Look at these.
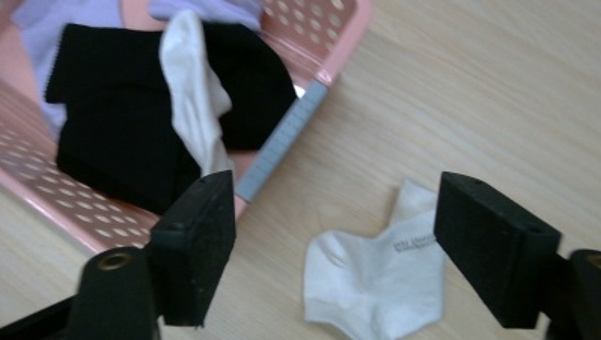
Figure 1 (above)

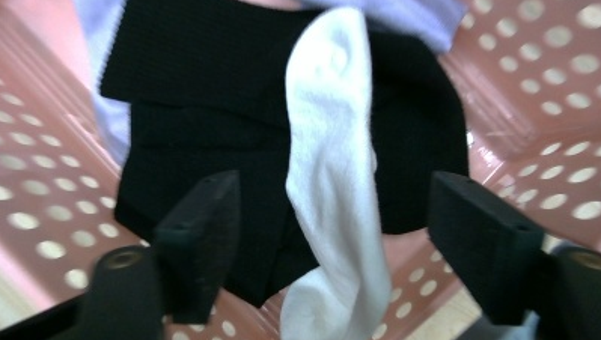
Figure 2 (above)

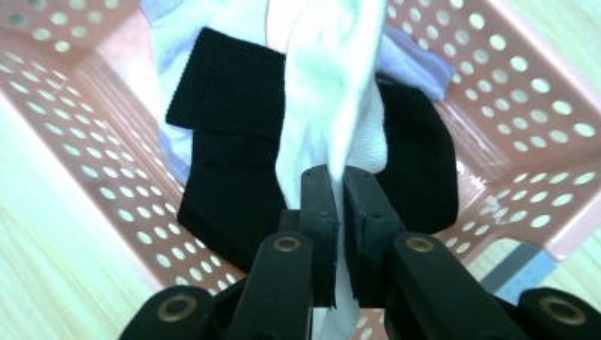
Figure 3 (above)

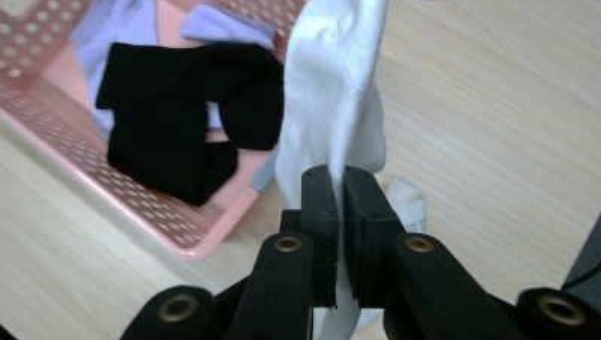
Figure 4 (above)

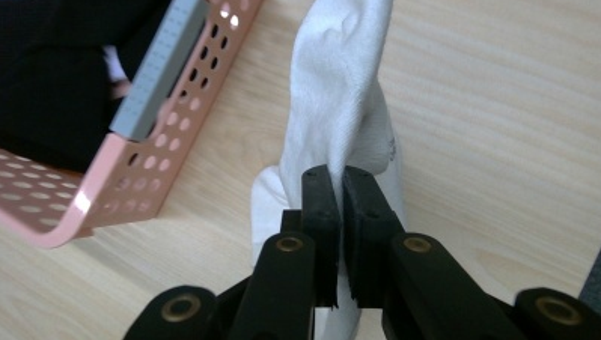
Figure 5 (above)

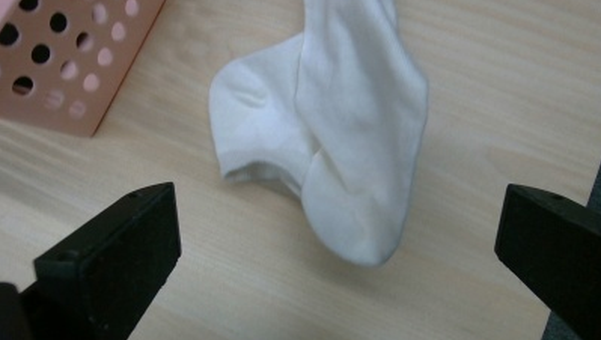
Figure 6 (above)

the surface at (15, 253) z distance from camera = 18.3 cm
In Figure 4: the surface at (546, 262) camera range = 27.7 cm
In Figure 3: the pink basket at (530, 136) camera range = 18.8 cm
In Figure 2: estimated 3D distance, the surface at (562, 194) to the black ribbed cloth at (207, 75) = 16.8 cm
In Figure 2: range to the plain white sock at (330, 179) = 13.9 cm
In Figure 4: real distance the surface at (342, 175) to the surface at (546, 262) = 27.2 cm
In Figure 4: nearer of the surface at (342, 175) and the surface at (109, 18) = The surface at (342, 175)
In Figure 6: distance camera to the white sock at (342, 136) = 17.9 cm
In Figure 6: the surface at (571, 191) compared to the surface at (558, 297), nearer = The surface at (558, 297)
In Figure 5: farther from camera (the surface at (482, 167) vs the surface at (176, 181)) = The surface at (176, 181)
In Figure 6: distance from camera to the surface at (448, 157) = 17.5 cm
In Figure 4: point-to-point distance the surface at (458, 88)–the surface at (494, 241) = 14.8 cm
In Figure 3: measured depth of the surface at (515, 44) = 15.3 cm
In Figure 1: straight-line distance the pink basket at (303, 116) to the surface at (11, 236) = 25.1 cm
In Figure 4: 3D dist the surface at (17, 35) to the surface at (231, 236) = 27.5 cm
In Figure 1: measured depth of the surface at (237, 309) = 24.0 cm
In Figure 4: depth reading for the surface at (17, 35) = 31.0 cm
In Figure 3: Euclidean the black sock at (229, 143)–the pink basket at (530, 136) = 18.0 cm
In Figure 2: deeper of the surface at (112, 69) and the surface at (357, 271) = The surface at (112, 69)
